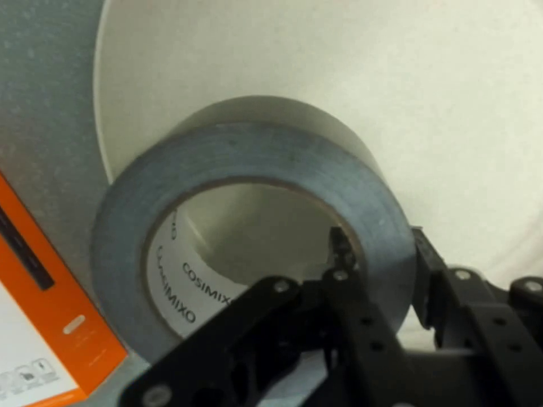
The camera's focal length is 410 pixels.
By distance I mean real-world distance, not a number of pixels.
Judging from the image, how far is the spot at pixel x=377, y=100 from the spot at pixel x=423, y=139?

0.028 metres.

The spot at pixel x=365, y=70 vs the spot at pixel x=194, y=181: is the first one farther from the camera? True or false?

True.

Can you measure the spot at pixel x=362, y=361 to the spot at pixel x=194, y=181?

0.079 metres.

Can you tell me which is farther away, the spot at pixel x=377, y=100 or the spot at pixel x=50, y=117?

The spot at pixel x=50, y=117.

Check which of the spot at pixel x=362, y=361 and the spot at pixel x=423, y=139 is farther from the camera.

The spot at pixel x=423, y=139.

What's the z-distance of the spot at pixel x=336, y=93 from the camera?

0.193 metres.

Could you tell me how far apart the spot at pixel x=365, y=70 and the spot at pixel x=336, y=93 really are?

0.017 metres.

